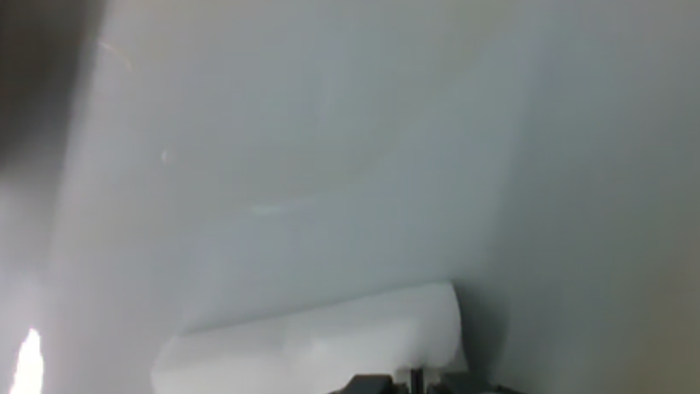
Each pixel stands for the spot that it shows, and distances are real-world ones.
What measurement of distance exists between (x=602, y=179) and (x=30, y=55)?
199mm

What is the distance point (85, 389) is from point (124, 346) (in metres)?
0.02

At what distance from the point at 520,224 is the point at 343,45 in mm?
88

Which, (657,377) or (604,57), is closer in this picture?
(604,57)

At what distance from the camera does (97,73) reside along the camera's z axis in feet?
0.88

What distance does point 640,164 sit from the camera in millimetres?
266

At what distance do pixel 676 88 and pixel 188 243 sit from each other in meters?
0.18

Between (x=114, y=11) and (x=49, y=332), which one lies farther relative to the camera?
(x=49, y=332)

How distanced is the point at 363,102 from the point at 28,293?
0.440 feet

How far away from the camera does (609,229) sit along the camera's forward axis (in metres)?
0.27

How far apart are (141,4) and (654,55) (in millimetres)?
174

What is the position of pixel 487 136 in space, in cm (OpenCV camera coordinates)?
(4.8, -2.1, 26.7)

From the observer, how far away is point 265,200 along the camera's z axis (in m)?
0.28

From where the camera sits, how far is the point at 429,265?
0.907 ft

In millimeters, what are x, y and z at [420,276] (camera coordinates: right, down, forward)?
(25, 28, 277)

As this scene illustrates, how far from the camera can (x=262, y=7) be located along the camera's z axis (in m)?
0.26

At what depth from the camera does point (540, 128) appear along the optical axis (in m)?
0.27

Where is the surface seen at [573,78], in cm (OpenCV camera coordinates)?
(7.7, -4.1, 26.1)

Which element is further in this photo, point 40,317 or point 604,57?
point 40,317

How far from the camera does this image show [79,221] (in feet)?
0.92

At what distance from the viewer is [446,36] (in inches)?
10.28
